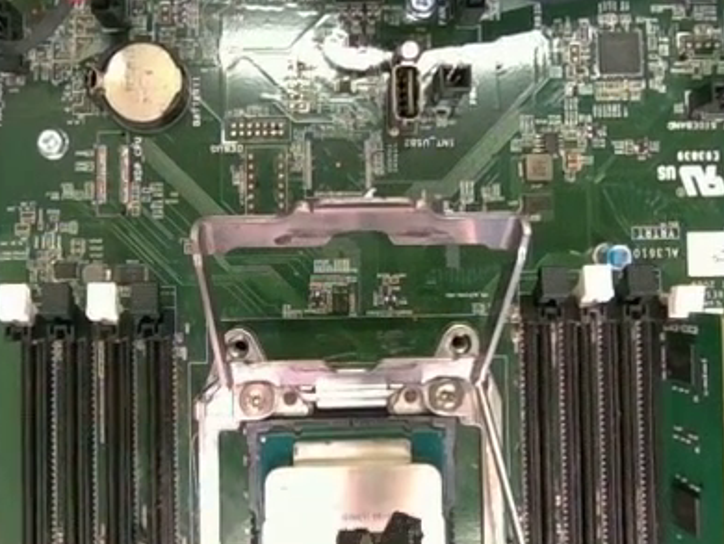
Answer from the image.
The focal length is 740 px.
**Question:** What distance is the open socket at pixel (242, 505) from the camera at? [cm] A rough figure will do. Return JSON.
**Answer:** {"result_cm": 18}

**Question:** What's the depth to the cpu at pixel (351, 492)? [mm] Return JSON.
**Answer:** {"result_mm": 178}

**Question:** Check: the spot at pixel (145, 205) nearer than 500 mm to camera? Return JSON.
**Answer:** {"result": true}

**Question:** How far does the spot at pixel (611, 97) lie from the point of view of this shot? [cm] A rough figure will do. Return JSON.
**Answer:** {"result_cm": 19}

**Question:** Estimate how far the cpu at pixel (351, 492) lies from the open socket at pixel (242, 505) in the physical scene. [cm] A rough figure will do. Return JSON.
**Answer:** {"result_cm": 3}

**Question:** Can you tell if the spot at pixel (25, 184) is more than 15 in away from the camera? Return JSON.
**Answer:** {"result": false}

